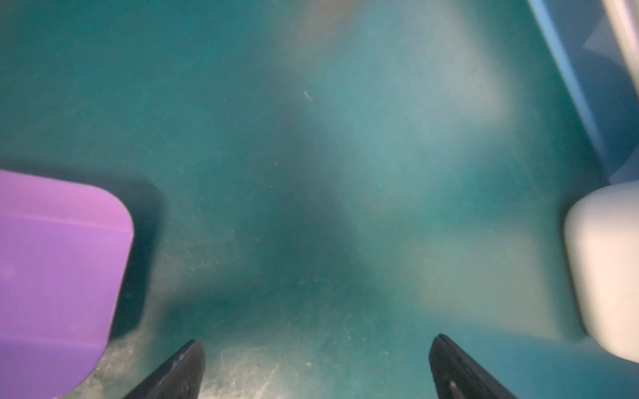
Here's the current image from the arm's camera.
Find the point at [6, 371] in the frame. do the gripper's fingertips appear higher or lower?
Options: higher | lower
higher

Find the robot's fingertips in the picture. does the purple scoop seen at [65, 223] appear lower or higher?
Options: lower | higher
higher

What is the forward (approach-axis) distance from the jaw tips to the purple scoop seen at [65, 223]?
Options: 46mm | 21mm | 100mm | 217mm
21mm

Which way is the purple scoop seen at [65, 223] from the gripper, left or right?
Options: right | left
left

